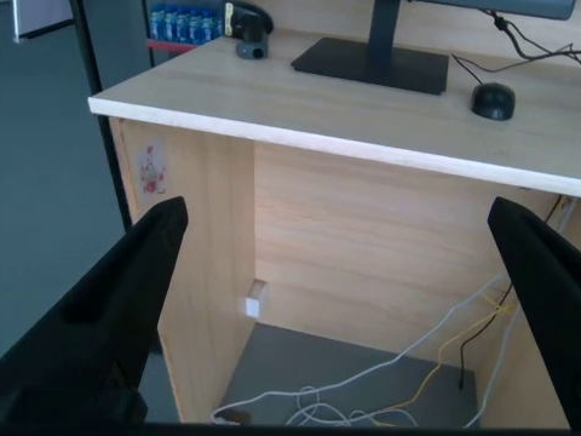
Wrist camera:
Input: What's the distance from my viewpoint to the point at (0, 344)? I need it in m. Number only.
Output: 1.387
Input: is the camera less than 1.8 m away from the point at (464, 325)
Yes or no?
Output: Yes
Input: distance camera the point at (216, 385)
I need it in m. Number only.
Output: 1.072
